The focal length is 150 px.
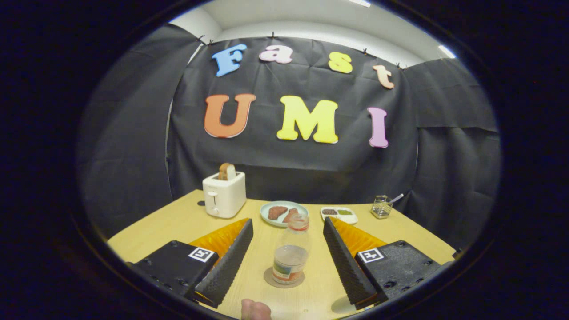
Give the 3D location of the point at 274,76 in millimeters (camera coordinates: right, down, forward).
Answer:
(-90, -647, 759)

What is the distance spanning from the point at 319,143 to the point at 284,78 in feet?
1.721

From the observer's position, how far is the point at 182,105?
26.31 inches

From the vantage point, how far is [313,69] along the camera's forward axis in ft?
2.546

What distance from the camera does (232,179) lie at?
0.514 m

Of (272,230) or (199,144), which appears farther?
(199,144)

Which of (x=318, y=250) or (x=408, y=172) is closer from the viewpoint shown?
(x=318, y=250)

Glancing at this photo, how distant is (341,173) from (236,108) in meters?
0.738

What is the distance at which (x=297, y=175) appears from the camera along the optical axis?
2.523ft

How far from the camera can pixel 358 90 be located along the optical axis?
0.802m

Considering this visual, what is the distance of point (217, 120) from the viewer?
28.70 inches

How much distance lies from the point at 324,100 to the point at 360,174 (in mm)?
562

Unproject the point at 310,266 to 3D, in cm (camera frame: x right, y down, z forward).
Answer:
(5.3, 28.1, 26.9)

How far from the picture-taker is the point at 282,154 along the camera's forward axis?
0.760 m

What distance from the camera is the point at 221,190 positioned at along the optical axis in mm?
446

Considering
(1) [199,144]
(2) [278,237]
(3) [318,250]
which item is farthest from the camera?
(1) [199,144]

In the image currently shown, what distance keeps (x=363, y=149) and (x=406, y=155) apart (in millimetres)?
428
